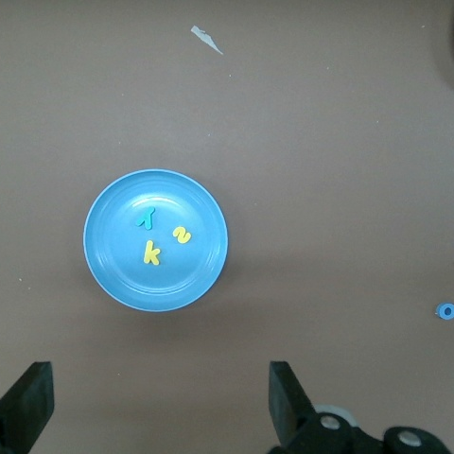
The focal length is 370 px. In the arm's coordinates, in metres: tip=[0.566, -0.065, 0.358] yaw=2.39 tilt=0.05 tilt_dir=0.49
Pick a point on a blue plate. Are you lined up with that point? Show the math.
Blue plate: at (117, 274)
Spot straight below the gripper: (182, 241)
Offset right in the picture ≈ -0.092 m
Offset up in the picture ≈ -0.046 m
Picture right, in the arm's axes = (cos(yaw), sin(yaw)) = (cos(2.39), sin(2.39)) = (-0.731, 0.683)
Picture up, in the arm's axes = (-sin(yaw), cos(yaw)) = (-0.683, -0.731)
Move = offset right × picture right + offset up × picture up = -0.092 × (-0.731, 0.683) + (-0.046) × (-0.683, -0.731) = (0.099, -0.029) m
Goal = tip + move = (0.566, -0.065) + (0.099, -0.029) = (0.665, -0.094) m
Distance to move = √(0.099² + (-0.029)²) = 0.103 m
Lined up (within 0.02 m)? 0.103 ≥ 0.02, so no
